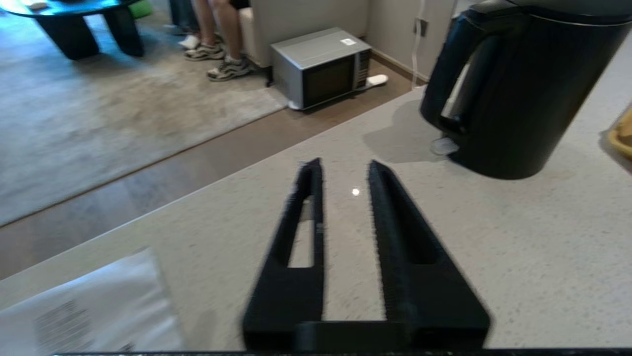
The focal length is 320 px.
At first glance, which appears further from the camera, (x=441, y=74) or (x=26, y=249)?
(x=26, y=249)

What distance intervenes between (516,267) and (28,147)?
2.138 meters

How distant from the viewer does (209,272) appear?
0.959 feet

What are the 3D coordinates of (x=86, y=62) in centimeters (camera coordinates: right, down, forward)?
(-161.3, -81.7, 215.4)

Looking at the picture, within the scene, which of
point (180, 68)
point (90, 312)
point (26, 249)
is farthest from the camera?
point (180, 68)

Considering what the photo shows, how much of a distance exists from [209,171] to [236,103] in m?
0.548

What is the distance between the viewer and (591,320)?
0.903 ft

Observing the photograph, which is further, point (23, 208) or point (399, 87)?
point (399, 87)

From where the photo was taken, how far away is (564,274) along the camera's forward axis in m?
0.303

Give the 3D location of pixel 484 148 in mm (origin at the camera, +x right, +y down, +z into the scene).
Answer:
(189, -38, 365)

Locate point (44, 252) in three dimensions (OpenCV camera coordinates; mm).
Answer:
(-1061, 276, 1198)

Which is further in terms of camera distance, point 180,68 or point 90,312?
point 180,68

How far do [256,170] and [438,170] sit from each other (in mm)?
224

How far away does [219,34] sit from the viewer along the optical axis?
6.584 feet

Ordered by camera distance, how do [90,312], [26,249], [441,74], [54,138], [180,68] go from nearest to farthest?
1. [90,312]
2. [441,74]
3. [26,249]
4. [54,138]
5. [180,68]

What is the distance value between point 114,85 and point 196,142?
33.09 inches

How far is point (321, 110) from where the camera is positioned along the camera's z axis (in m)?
1.807

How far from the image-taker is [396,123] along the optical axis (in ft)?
1.478

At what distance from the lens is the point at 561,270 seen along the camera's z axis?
1.005ft

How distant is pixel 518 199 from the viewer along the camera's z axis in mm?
365

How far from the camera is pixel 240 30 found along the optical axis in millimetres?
1836

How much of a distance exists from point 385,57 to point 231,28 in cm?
101.4

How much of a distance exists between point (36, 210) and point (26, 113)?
81.6 centimetres
